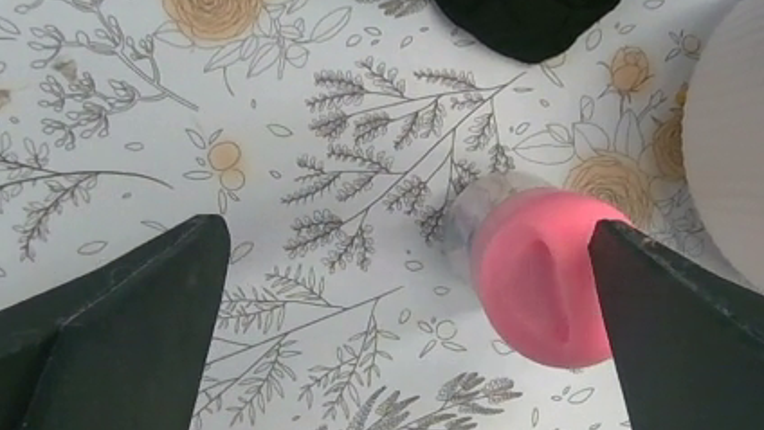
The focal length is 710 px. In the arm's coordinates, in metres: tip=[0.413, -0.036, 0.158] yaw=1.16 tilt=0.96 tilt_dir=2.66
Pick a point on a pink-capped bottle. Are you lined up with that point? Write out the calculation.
Pink-capped bottle: pixel (519, 232)
Spot straight below the gripper: (380, 221)
Error right in the picture ~ 0.027 m
Error up in the picture ~ 0.000 m
Picture right, in the arm's axes = (cos(yaw), sin(yaw)) = (cos(1.16), sin(1.16)) = (0.399, 0.917)
Picture up, in the arm's axes = (-sin(yaw), cos(yaw)) = (-0.917, 0.399)
Move = error right * picture right + error up * picture up = 0.027 * (0.399, 0.917) + 0.000 * (-0.917, 0.399) = (0.011, 0.025) m
Target = tip + move = (0.413, -0.036) + (0.011, 0.025) = (0.424, -0.011) m
Distance to move = sqrt(0.011**2 + 0.025**2) = 0.027 m
Lined up (within 0.02 m)? 0.027 >= 0.02, so no
